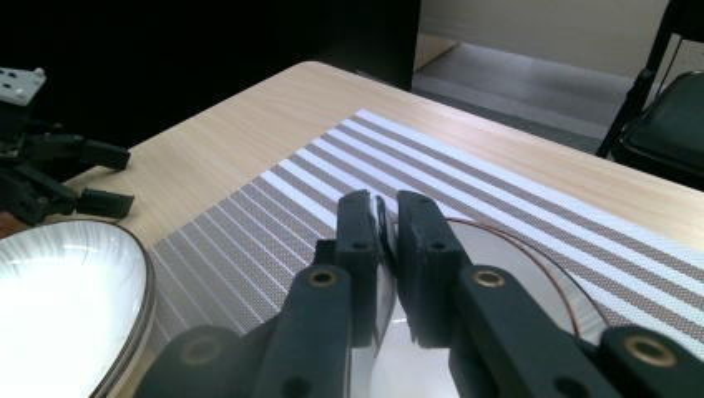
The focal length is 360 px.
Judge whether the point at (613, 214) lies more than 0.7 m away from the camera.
no
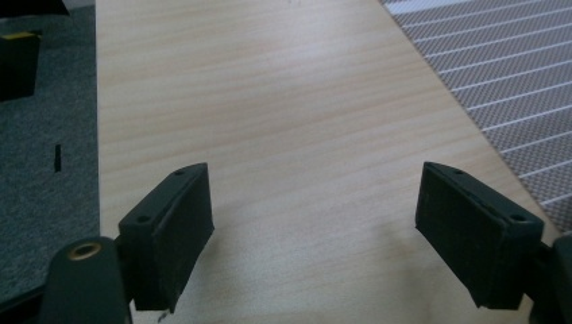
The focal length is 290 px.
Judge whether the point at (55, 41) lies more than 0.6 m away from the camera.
yes
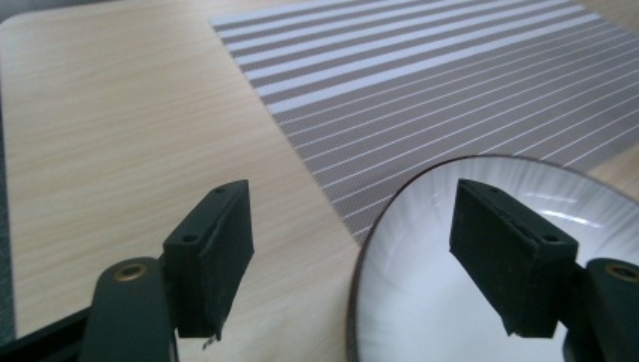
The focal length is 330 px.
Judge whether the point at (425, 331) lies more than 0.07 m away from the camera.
yes
